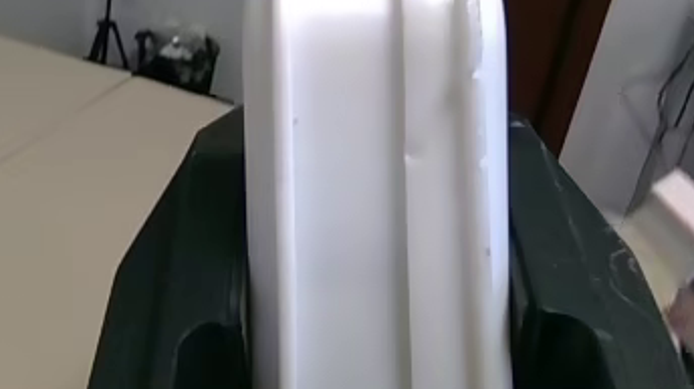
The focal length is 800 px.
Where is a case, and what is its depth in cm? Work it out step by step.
Pixel: (384, 174)
Edge pixels: (247, 181), (505, 173)
Apparent size = sqrt((505 - 247)^2 + (181 - 173)^2) = 258 px
Actual size ≈ 2.8 cm
Depth = focal length * actual size / apparent size = 800 * 2.8 / 258 = 8.7 cm
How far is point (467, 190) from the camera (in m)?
0.083
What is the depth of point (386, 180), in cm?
8.4
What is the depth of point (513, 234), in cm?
8.7
